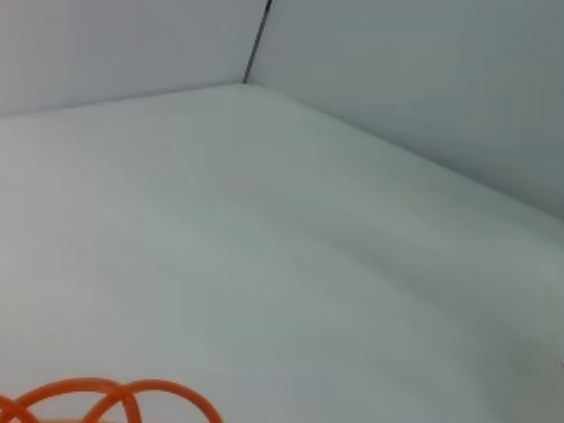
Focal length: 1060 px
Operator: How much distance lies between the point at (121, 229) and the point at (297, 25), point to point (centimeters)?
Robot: 39.1 cm
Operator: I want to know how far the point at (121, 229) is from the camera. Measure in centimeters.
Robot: 53.8 cm
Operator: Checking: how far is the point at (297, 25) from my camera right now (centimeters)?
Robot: 88.1 cm
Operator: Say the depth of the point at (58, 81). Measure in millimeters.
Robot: 670 mm
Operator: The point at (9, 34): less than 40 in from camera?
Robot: yes
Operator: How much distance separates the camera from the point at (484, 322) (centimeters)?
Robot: 57.6 cm
